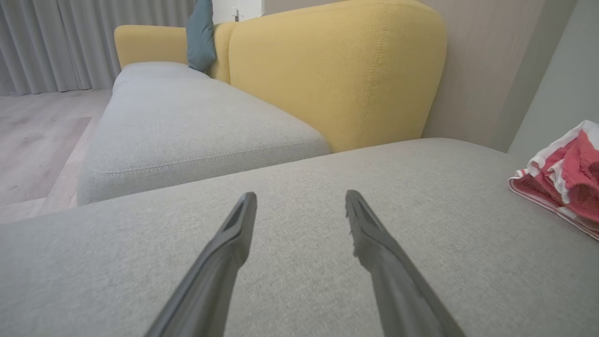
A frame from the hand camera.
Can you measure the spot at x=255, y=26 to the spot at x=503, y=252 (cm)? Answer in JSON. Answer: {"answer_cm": 117.3}
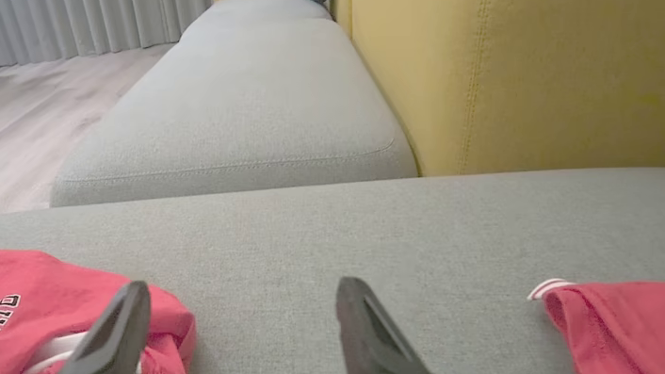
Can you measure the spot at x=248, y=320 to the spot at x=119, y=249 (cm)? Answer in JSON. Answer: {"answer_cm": 16.0}
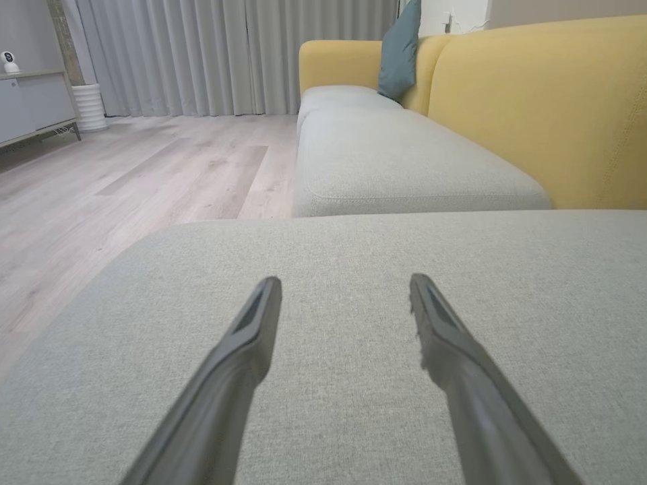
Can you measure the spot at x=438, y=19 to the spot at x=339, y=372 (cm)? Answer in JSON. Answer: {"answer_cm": 263.9}
